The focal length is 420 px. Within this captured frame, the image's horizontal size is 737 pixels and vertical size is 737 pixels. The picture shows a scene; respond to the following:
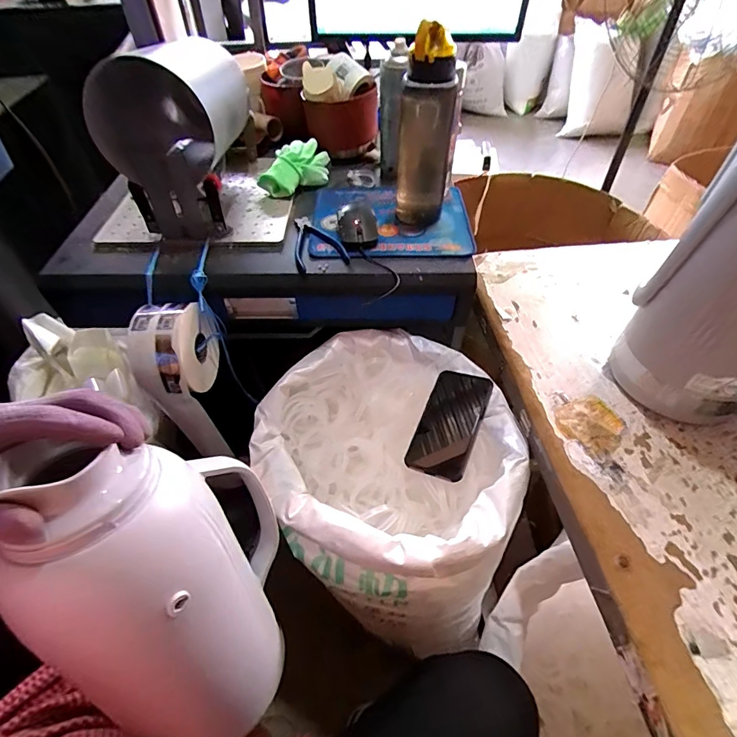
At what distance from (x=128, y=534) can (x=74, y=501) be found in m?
0.040

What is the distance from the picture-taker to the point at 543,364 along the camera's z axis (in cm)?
58.5

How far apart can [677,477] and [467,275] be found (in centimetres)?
35.5

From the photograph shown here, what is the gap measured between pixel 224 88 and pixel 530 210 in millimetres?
984

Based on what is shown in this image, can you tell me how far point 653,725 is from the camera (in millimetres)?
354

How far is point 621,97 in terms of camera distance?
2066mm

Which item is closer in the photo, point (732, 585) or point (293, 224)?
point (732, 585)

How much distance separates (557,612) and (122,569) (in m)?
0.680

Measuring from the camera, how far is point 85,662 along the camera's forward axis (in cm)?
29.9

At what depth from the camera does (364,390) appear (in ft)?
2.203

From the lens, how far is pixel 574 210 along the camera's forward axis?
4.217 feet

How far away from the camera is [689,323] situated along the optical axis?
45.6 cm

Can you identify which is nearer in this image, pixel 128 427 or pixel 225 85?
pixel 128 427

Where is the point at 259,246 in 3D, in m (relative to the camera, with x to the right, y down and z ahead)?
(-0.171, -0.190, 0.657)

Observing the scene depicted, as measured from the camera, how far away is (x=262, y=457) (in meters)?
0.603

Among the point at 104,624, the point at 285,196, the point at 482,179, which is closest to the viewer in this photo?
the point at 104,624

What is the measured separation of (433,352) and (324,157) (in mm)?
415

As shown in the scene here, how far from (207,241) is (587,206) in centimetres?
114.0

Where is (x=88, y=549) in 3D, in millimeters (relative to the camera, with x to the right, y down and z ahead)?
(-179, 116, 269)

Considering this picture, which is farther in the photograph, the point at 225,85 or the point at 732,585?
the point at 225,85

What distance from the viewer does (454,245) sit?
25.35 inches

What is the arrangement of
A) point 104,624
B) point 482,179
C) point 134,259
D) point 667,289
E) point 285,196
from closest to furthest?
point 104,624
point 667,289
point 134,259
point 285,196
point 482,179

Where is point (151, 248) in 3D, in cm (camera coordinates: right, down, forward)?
(-32.9, -18.2, 63.8)
